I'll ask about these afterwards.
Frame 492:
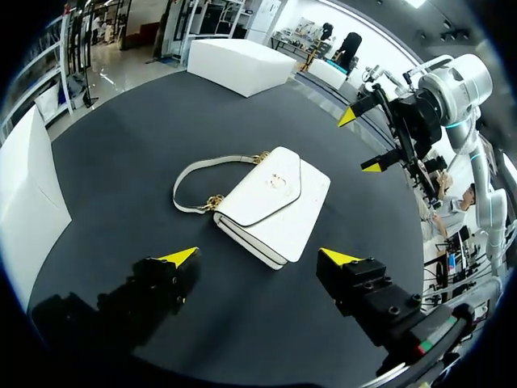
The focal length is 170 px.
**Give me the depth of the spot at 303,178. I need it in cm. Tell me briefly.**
Roughly 31.3 centimeters.

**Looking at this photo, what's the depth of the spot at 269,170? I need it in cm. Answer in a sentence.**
It's roughly 29.4 centimeters from the lens.

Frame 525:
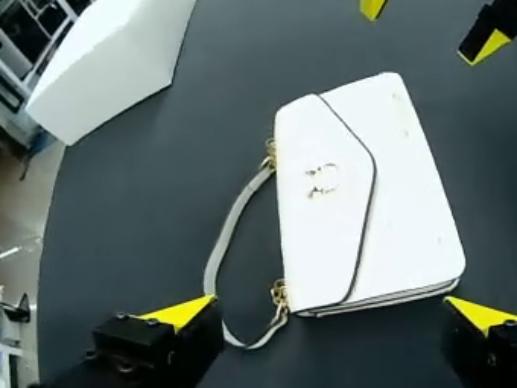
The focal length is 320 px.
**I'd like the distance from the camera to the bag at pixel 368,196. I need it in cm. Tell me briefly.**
23.2 centimeters, roughly.

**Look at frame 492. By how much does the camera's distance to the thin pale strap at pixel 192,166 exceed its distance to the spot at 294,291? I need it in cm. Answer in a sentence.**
Depth difference is 5.5 centimeters.

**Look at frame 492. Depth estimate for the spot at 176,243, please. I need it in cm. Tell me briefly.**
Roughly 23.1 centimeters from the viewpoint.

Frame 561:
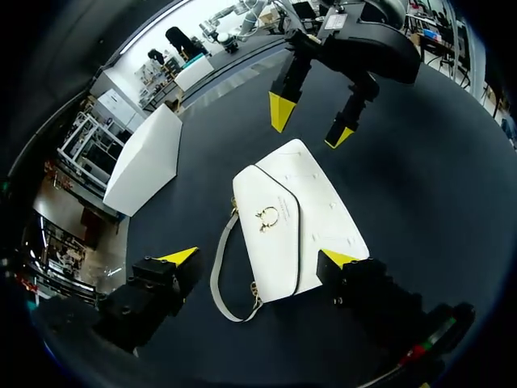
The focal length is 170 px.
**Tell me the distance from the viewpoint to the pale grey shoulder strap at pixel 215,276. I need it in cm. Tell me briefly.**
26.8 centimeters.

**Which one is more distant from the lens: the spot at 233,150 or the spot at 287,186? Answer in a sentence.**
The spot at 233,150 lies farther out.

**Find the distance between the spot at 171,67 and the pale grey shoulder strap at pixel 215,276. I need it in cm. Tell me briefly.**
Just about 515.4 centimeters.

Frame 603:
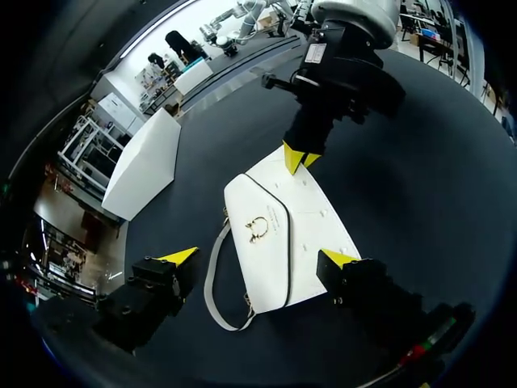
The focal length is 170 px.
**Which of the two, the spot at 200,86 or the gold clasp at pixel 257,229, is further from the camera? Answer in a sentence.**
That's the spot at 200,86.

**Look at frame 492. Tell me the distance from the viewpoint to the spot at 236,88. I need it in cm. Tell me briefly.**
50.7 centimeters, roughly.

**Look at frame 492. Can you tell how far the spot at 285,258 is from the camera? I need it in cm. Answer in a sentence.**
It's roughly 22.0 centimeters from the lens.

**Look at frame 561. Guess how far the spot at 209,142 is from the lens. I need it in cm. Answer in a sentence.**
That's 48.9 centimeters.

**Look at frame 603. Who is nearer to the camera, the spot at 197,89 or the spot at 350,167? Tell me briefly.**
the spot at 350,167

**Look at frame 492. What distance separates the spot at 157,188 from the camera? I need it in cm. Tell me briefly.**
26.3 centimeters, roughly.

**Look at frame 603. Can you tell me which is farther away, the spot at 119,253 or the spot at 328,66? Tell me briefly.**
The spot at 119,253, by depth.

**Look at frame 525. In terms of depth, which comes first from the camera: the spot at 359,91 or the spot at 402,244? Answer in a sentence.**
It looks like the spot at 402,244 is nearer.

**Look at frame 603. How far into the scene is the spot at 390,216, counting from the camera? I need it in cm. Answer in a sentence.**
The depth is 18.4 centimeters.

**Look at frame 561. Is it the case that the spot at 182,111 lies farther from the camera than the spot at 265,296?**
Yes

